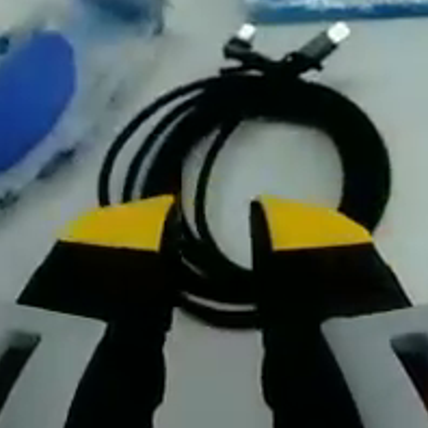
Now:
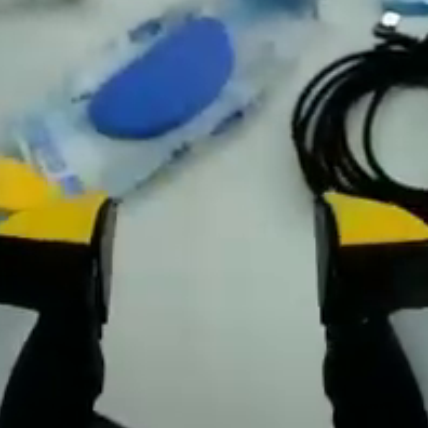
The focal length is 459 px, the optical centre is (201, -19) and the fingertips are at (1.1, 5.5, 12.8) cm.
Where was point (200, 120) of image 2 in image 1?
[31, 159]
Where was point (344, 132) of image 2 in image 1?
[180, 181]
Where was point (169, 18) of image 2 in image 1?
[17, 33]
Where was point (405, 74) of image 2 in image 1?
[260, 106]
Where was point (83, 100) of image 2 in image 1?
out of view
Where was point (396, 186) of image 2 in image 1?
[220, 255]
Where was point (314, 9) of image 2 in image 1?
[159, 22]
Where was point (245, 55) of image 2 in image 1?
[84, 78]
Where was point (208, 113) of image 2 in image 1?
[40, 151]
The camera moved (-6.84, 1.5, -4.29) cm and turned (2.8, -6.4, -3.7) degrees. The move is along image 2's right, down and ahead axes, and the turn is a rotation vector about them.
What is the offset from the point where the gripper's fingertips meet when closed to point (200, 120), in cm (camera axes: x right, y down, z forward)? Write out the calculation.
Match in image 1: (31, 159)
Lens distortion: too large to triangulate
Depth ~ 25.4 cm
Right of the camera ~ -0.1 cm
Down from the camera ~ 8.0 cm
Offset = (right, down, depth) - fingertips = (-0.1, 8.0, 25.4) - (1.1, 5.5, 12.8) = (-1.2, 2.5, 12.6) cm
Between the fingers? no
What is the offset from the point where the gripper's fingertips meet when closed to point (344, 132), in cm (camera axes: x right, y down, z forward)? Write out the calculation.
Match in image 1: (180, 181)
Lens distortion: too large to triangulate
Depth ~ 21.6 cm
Right of the camera ~ 7.2 cm
Down from the camera ~ 7.7 cm
Offset = (right, down, depth) - fingertips = (7.2, 7.7, 21.6) - (1.1, 5.5, 12.8) = (6.1, 2.2, 8.8) cm
Between the fingers? no
